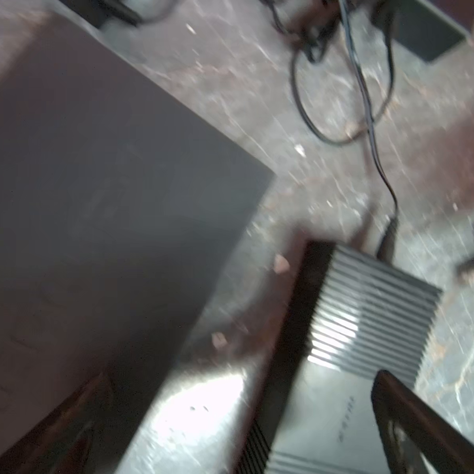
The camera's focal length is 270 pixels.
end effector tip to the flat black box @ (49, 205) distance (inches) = 3.6
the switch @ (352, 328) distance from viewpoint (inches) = 4.9
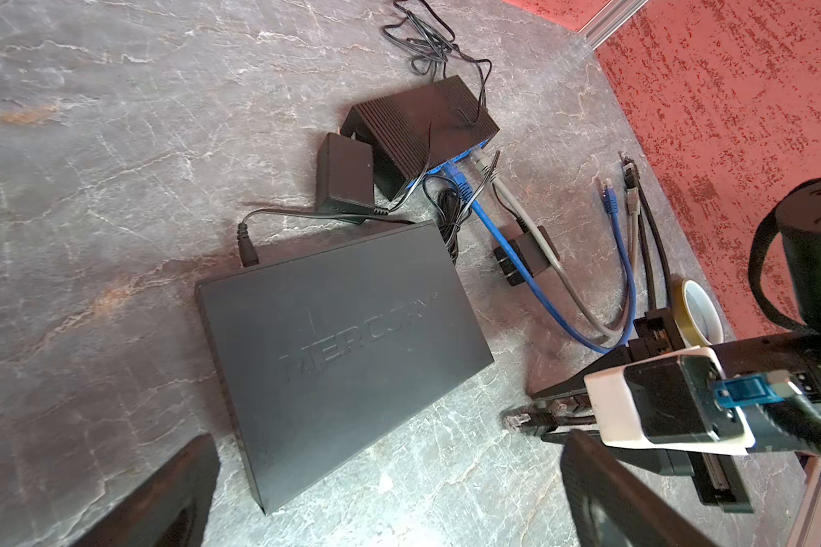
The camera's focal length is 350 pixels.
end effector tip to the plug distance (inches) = 8.3
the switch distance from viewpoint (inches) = 7.5
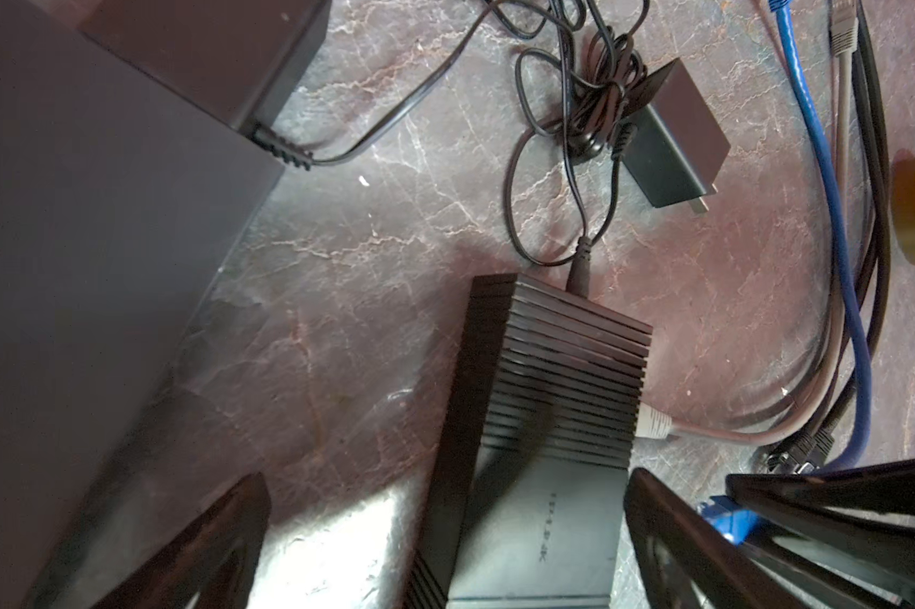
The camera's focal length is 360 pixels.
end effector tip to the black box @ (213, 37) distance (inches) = 4.7
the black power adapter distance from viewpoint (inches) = 6.1
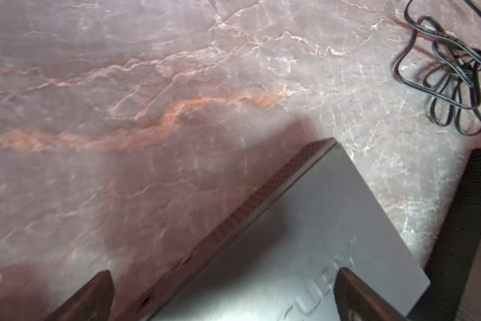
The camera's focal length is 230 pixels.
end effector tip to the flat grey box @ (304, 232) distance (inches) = 2.1
